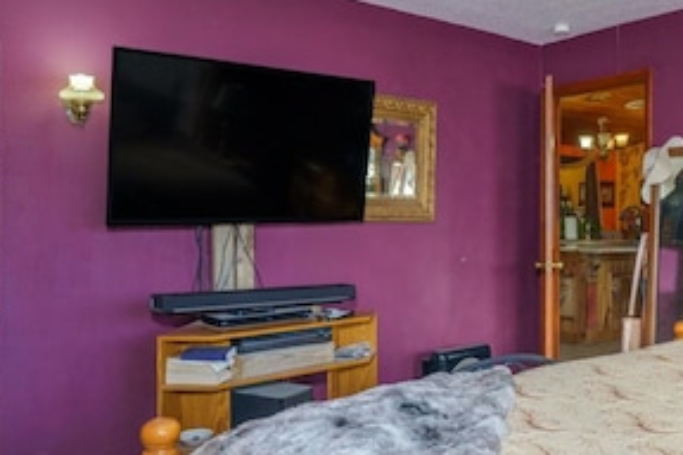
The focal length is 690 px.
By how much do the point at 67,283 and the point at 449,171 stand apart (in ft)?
7.46

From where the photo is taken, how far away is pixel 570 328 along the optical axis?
635 centimetres

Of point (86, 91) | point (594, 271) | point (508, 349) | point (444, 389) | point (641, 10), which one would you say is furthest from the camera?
point (594, 271)

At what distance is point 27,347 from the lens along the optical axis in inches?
126

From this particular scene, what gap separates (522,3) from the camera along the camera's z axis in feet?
12.6

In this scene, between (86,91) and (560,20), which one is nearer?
(86,91)

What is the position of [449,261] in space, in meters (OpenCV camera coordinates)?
(0.72, 0.22, 4.40)

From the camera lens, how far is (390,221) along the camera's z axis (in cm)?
416

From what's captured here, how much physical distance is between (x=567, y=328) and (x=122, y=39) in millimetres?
4735

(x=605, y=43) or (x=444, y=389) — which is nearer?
(x=444, y=389)

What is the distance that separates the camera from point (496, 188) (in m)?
4.60

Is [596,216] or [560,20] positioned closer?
[560,20]

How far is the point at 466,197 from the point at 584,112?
3.11 meters

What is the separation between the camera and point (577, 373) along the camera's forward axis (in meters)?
1.87

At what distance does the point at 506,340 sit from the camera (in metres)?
4.70

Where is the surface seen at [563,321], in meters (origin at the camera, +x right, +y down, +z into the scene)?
(2.14, 0.89, 6.39)

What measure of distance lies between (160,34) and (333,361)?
70.0 inches

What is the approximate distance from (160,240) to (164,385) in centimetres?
74

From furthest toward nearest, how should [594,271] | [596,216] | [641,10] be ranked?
1. [596,216]
2. [594,271]
3. [641,10]

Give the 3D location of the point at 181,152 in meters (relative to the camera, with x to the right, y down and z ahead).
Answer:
(-0.70, -0.35, 3.28)

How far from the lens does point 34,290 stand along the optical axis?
10.6ft

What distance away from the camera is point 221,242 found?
3594 mm

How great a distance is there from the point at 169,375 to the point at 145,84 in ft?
4.11
